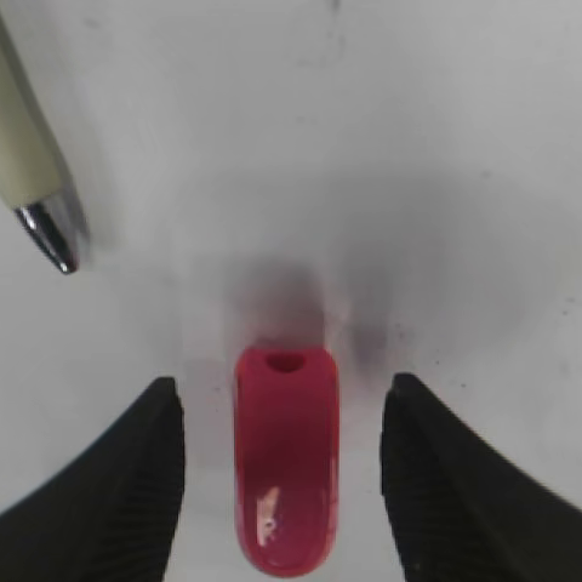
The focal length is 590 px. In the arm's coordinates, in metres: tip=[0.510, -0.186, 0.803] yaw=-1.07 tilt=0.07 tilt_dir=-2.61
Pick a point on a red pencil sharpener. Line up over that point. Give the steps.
Red pencil sharpener: at (284, 474)
Going straight down, the gripper lands at: (280, 393)
Gap right in the image ≈ 0.000 m
Gap up in the image ≈ -0.004 m
Image right, in the arm's axes = (cos(yaw), sin(yaw)) = (cos(-1.07), sin(-1.07)) = (0.480, -0.877)
Image up, in the arm's axes = (-sin(yaw), cos(yaw)) = (0.877, 0.480)
Move = gap right · image right + gap up · image up = 0.000 · (0.480, -0.877) + (-0.004) · (0.877, 0.480) = (-0.004, -0.002) m
Target = tip + move = (0.510, -0.186) + (-0.004, -0.002) = (0.506, -0.188) m
Distance to move = √((-0.004)² + (-0.002)²) = 0.004 m
Lined up already (within 0.02 m)? 0.004 < 0.02, so yes
